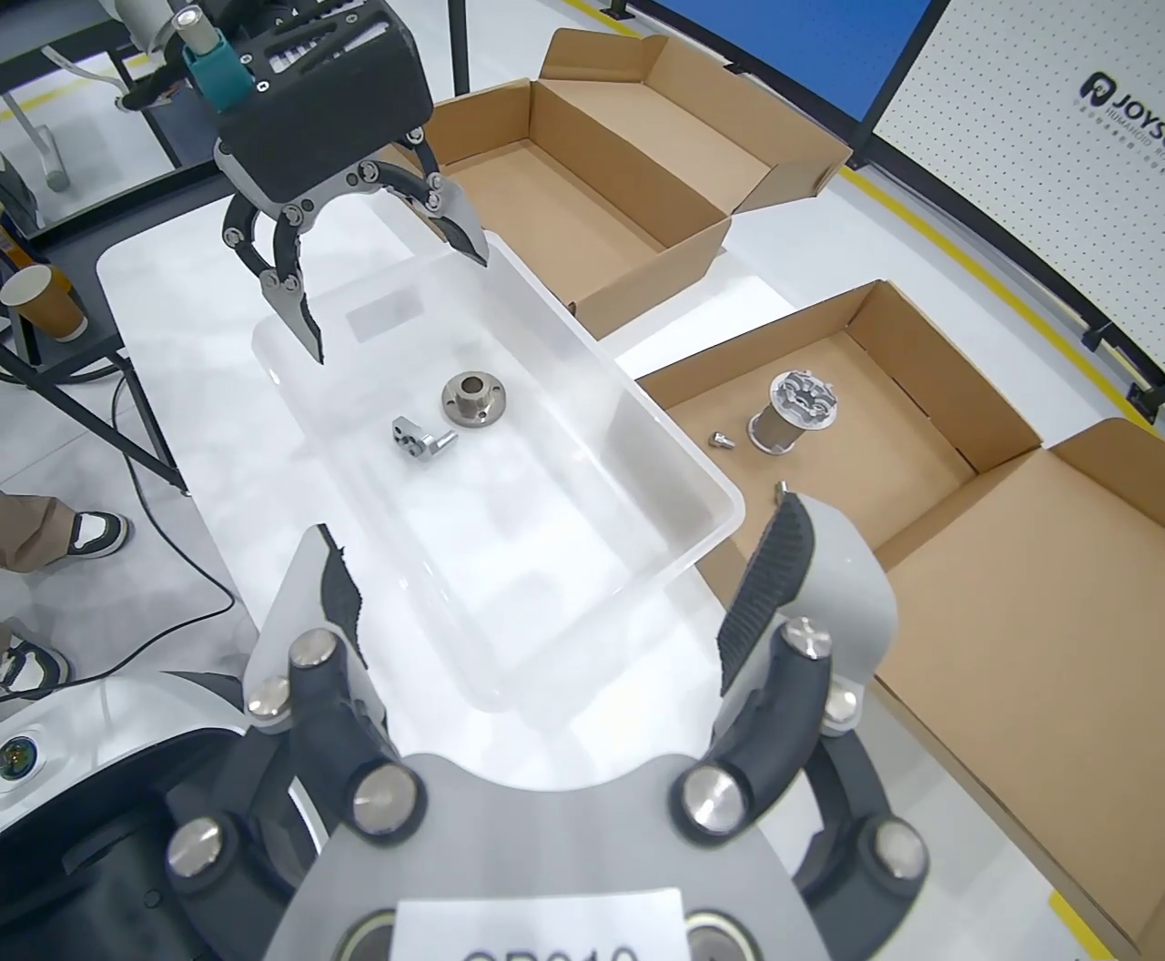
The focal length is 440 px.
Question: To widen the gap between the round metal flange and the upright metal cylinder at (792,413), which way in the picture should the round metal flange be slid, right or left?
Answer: left

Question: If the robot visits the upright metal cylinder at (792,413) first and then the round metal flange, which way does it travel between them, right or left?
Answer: left

